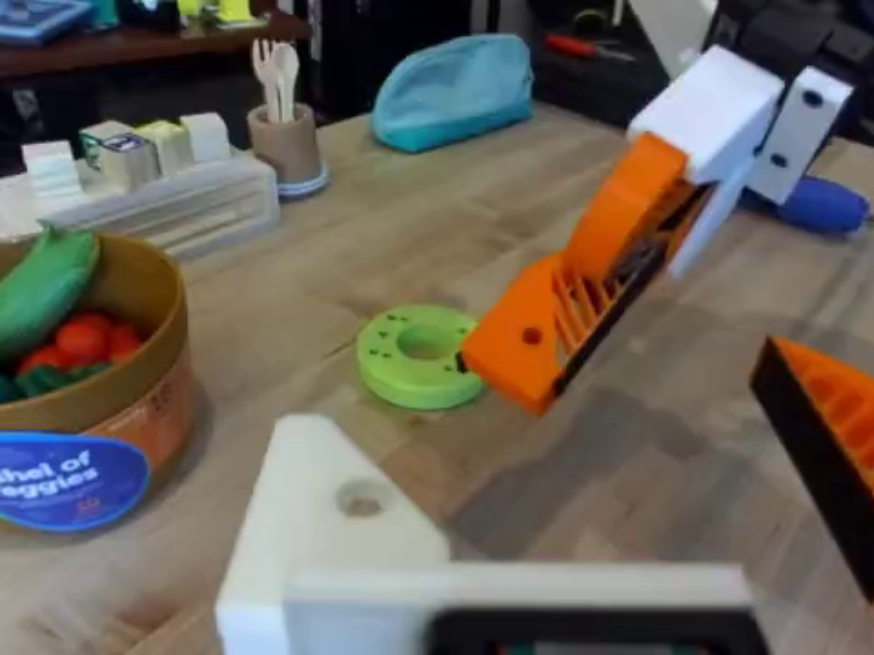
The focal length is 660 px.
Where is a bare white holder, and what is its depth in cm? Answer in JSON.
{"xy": [345, 528], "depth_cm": 11.3}
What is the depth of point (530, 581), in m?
0.089
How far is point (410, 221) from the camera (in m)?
0.597
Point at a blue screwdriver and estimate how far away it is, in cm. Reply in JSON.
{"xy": [814, 206], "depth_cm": 61.4}
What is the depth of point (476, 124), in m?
0.752
